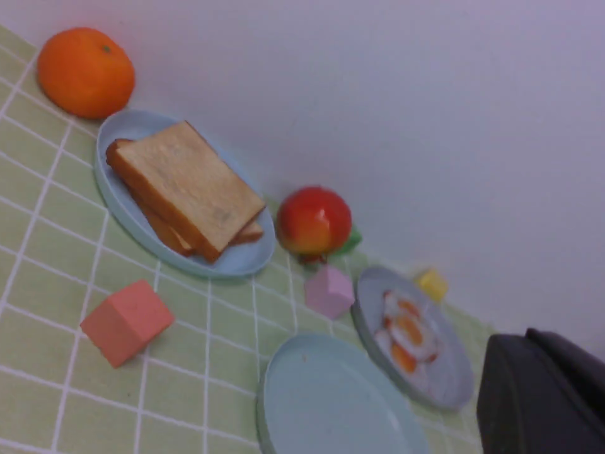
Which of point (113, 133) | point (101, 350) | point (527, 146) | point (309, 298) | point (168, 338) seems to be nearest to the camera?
point (101, 350)

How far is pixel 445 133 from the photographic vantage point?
0.613 m

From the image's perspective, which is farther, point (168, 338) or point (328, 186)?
point (328, 186)

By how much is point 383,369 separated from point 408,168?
223mm

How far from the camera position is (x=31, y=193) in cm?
39.5

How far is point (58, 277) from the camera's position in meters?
0.367

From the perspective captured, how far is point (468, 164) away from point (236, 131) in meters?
0.263

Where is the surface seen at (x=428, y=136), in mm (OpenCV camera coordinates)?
(135, -97, 614)

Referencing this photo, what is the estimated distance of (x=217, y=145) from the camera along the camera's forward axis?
599mm

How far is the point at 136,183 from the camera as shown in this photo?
0.450 m

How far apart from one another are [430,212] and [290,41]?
272 millimetres

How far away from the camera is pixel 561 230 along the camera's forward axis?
28.41 inches

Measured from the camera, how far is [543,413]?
3.50 inches

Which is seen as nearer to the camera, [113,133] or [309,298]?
[113,133]

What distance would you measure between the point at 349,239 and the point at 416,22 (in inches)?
9.43

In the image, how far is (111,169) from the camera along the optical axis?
1.528 feet

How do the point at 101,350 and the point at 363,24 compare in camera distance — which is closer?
the point at 101,350

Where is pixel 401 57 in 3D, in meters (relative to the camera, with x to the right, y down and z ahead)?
(0.095, -0.164, 0.553)

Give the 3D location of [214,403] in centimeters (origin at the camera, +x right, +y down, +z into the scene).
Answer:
(-6.1, 12.3, 39.4)

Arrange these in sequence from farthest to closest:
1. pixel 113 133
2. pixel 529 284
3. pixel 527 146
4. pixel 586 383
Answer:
1. pixel 529 284
2. pixel 527 146
3. pixel 113 133
4. pixel 586 383

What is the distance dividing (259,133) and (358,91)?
111mm

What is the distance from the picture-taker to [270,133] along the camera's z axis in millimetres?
597

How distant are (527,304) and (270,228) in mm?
449
